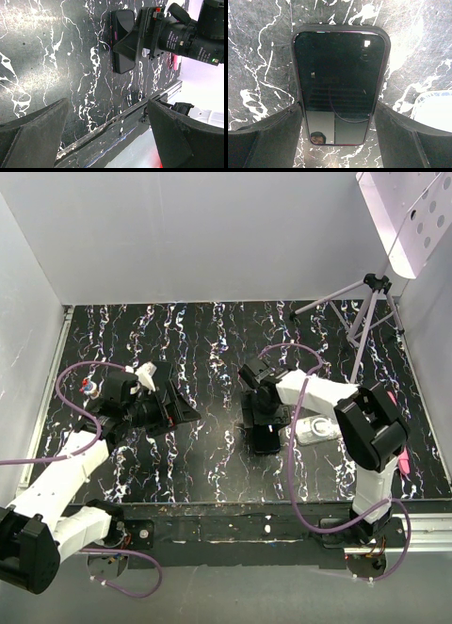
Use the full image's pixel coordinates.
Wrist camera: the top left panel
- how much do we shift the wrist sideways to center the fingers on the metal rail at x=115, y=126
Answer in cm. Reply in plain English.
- To line the gripper up with the metal rail at x=115, y=126, it needs to move 2.1 centimetres to the right.
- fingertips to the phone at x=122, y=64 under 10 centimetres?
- no
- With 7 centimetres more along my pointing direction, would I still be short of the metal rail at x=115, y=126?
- yes
